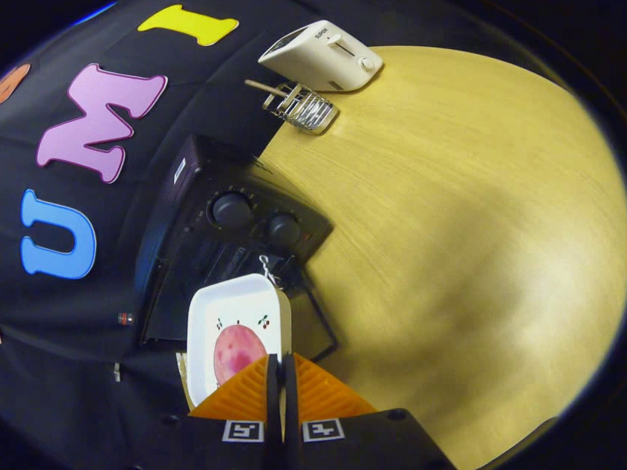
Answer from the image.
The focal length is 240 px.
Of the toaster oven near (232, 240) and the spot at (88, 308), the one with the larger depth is the spot at (88, 308).
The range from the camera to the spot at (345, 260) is 11.6 inches.
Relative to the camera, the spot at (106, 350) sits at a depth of 25.7 inches.
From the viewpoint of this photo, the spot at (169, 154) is 20.1 inches away.
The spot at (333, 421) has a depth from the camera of 2.4 inches.
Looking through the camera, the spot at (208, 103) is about 19.2 inches away.
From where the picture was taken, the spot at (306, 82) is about 15.0 inches away.
